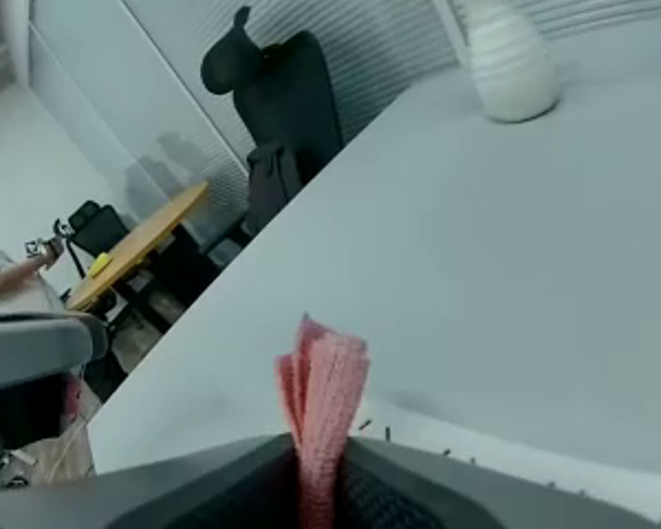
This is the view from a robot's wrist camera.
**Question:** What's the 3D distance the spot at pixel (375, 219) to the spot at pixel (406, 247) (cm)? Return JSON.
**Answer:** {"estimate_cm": 8.0}

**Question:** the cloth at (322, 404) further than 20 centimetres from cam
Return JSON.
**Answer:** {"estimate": false}

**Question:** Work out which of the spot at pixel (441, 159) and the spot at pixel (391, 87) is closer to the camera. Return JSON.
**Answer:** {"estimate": "spot at pixel (441, 159)"}

